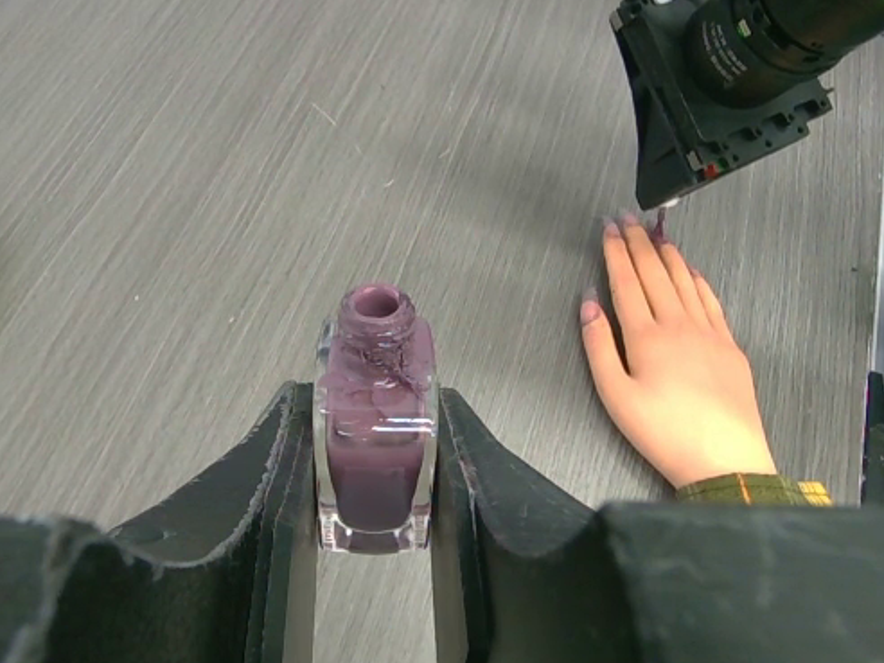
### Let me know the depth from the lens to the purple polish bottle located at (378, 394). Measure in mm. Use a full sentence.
Looking through the camera, the purple polish bottle located at (378, 394) is about 111 mm away.

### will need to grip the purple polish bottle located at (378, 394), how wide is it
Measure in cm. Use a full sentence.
Edge to edge, the purple polish bottle located at (378, 394) spans 1.9 cm.

